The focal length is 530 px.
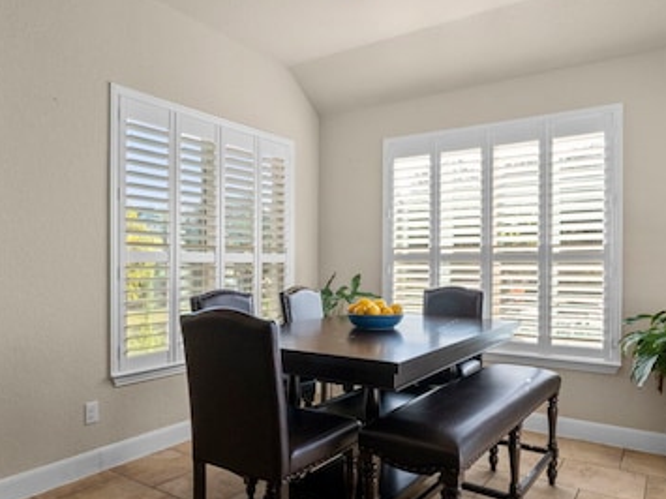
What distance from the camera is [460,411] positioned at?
2.18 meters

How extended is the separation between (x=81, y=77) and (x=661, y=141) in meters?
3.67

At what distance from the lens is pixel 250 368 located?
5.95 ft

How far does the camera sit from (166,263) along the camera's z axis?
3525 millimetres

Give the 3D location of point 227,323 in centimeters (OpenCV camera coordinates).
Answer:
(-37, 26, 184)

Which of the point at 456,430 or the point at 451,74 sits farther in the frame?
the point at 451,74

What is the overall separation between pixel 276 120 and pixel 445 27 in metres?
1.54

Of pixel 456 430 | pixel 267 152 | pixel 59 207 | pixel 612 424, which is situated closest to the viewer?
pixel 456 430

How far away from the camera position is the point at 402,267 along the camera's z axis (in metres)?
4.63

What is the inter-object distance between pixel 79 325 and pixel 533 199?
3.20 meters

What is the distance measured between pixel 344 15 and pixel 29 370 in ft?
9.88

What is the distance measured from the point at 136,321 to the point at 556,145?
3160mm

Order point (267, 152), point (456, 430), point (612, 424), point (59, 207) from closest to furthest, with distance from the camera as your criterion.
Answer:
point (456, 430), point (59, 207), point (612, 424), point (267, 152)

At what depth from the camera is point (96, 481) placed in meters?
3.01

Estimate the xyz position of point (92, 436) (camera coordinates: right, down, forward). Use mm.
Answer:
(-1436, 1115, 3132)

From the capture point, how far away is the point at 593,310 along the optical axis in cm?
376

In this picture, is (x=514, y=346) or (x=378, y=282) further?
(x=378, y=282)

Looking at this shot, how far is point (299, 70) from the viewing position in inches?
185

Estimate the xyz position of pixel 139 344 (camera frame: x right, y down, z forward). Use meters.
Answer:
(-1.24, 0.61, 3.38)

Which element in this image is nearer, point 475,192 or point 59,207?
point 59,207

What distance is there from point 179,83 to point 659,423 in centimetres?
394

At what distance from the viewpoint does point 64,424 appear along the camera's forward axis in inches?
118

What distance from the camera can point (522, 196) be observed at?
13.3 feet
